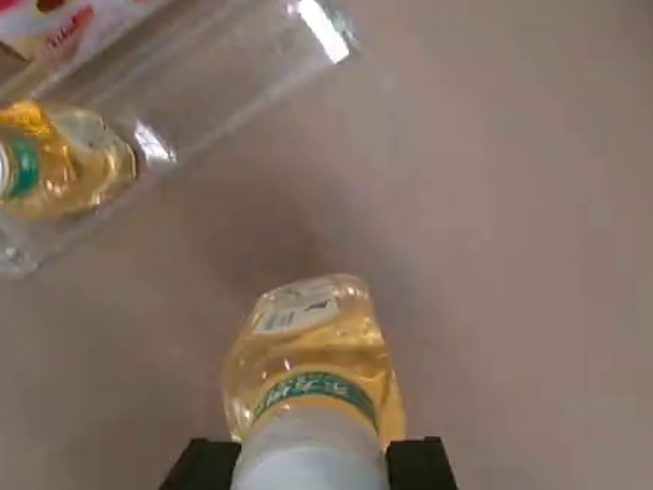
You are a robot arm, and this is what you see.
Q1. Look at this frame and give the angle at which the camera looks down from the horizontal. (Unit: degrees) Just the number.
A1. 81

